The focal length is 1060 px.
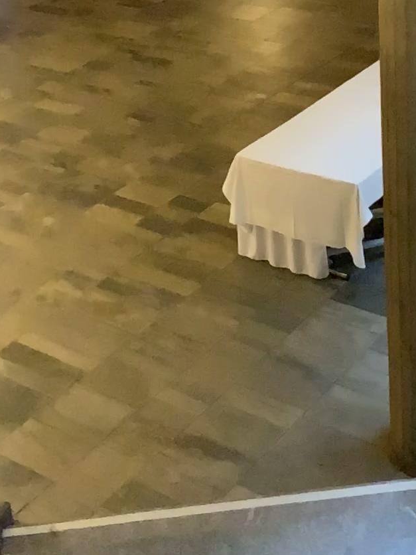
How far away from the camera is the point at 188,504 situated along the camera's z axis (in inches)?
190

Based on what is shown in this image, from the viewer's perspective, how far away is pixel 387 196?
425 cm

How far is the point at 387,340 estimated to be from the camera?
4619mm

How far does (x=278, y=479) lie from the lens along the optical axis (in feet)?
16.3

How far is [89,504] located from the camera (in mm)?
4881

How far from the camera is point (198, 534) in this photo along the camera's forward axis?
4434mm

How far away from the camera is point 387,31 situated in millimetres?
3826
